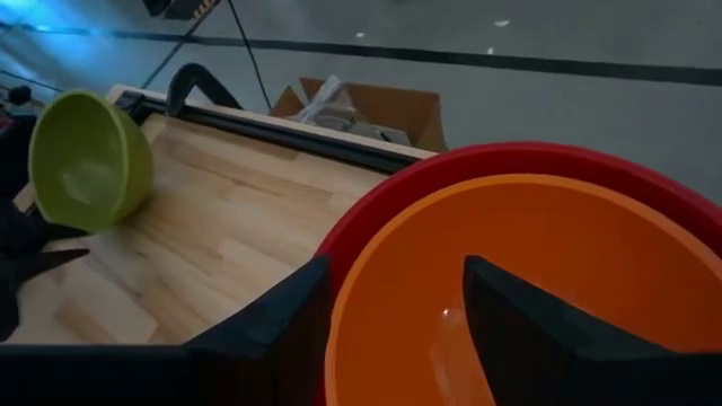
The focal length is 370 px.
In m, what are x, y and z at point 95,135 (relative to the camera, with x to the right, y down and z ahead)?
(-0.376, -0.097, 0.511)

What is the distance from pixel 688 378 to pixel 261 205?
0.438m

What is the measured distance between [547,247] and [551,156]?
0.060 m

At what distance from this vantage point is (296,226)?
0.413m

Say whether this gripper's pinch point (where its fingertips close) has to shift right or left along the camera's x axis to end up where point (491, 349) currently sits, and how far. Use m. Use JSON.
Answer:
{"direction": "right", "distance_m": 0.019}

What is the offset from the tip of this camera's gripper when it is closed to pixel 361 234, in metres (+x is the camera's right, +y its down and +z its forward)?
(-0.012, 0.002, 0.154)

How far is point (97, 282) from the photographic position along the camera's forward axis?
0.477 m

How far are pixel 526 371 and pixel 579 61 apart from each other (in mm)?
1655

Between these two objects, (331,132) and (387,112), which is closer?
(331,132)

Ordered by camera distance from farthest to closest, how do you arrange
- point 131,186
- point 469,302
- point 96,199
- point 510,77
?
1. point 510,77
2. point 96,199
3. point 131,186
4. point 469,302

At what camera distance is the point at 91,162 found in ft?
1.700

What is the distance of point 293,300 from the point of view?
0.074m

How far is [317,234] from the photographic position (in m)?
0.398

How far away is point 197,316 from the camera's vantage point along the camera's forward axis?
0.398m

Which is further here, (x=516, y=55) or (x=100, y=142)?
(x=516, y=55)

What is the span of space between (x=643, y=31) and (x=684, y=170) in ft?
2.077

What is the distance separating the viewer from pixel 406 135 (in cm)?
65.6

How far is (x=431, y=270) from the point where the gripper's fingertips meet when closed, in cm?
16.9

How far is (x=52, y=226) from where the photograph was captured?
0.429m

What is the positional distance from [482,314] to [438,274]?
0.186 metres

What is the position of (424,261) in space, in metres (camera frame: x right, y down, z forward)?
(0.045, 0.041, 0.268)

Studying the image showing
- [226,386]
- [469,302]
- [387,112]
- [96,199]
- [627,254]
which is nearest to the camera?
[226,386]

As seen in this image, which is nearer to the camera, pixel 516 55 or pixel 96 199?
pixel 96 199

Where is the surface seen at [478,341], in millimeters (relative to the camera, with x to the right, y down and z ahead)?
(29, 35, 93)

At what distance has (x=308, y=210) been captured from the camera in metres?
0.418

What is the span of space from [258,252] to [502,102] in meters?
1.291

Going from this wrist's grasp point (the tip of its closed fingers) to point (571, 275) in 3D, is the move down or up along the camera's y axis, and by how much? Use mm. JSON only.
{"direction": "down", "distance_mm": 27}
